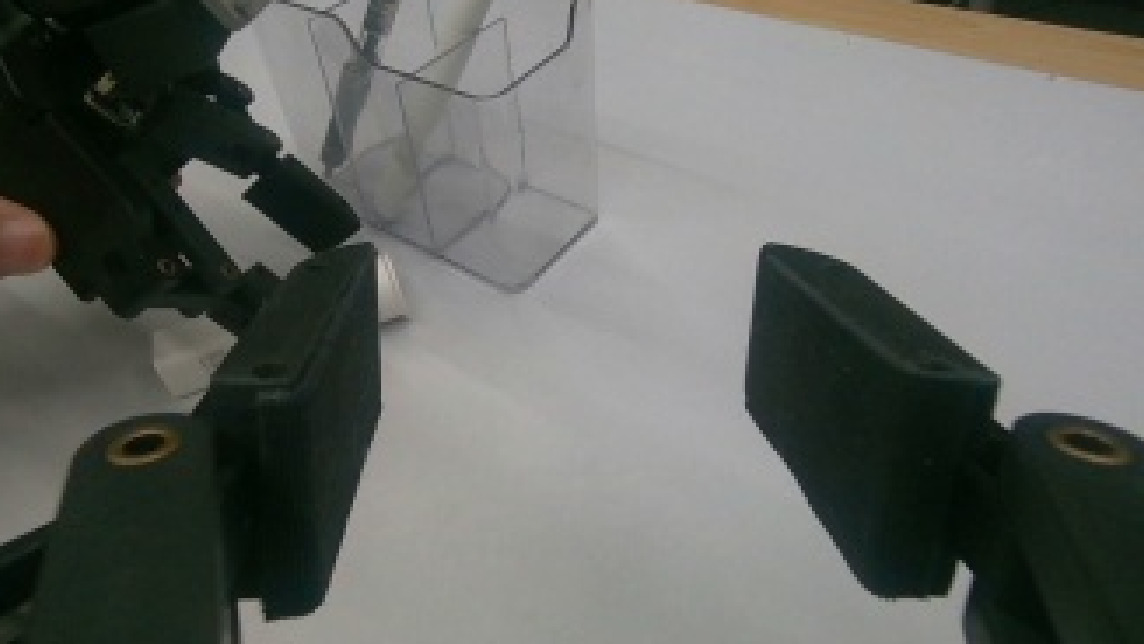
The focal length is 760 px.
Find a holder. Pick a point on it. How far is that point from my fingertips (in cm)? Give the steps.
Where the fingertips would meet: at (545, 296), depth ≈ 11.2 cm
Holder: at (456, 159), depth ≈ 26.3 cm
Forward = object depth − fingertip depth = 26.3 − 11.2 = 15.1 cm
Right of the fingertips ≈ -1.9 cm
Down from the fingertips ≈ -3.8 cm
Distance = √(forward² + right² + down²) = √(15.1² + (-1.9)² + (-3.8)²) = 15.7 cm
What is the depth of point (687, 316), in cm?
27.5
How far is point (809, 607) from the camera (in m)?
0.194
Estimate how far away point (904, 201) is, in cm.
30.8
